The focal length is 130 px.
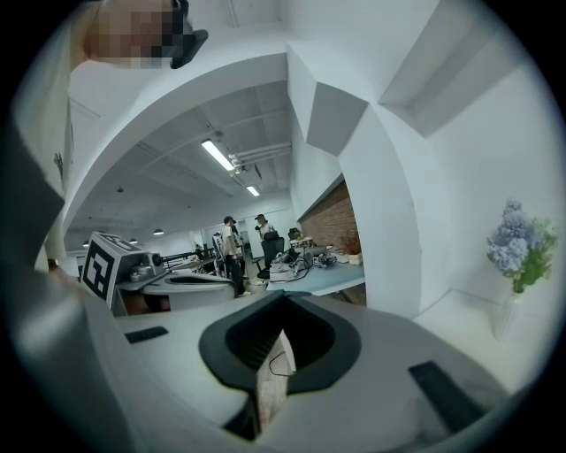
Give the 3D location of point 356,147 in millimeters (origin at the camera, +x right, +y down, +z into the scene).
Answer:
(314, -341, 477)

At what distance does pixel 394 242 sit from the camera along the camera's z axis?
1.286 ft

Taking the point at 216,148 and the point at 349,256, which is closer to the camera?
the point at 349,256

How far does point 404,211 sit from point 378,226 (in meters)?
0.163

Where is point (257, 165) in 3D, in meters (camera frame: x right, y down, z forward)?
(-0.625, -1.559, 3.125)

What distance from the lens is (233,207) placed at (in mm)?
4014

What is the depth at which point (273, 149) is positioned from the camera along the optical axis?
2447mm

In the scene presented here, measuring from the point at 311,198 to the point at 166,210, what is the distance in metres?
4.511

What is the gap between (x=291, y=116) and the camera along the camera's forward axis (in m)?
1.653

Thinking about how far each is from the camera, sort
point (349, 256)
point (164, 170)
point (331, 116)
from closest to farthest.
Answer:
point (331, 116) → point (349, 256) → point (164, 170)

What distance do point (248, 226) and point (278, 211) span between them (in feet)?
3.403

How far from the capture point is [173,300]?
0.097 meters

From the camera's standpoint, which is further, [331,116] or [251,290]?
[251,290]

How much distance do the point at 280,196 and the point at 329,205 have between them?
284.5 cm

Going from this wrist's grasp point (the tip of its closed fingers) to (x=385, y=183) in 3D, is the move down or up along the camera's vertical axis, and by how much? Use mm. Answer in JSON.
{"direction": "up", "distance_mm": 204}

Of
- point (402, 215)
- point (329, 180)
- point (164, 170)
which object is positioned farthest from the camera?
point (164, 170)

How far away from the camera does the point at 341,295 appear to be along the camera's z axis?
170.7cm

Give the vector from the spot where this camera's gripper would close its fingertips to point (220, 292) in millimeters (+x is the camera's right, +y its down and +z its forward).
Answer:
(-57, 14, 16)

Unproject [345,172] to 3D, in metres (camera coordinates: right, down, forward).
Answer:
(0.335, -0.294, 0.652)

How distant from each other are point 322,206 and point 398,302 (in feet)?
5.210

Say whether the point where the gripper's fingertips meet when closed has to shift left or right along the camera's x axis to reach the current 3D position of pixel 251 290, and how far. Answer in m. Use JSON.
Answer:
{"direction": "left", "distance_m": 0.654}

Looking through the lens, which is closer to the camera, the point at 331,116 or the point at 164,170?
the point at 331,116

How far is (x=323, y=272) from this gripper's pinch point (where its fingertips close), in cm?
89.5

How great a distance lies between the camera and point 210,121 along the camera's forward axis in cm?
163.1

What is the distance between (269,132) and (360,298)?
290.7cm

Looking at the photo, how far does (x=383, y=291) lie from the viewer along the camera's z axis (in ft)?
1.609

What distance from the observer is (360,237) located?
653 mm
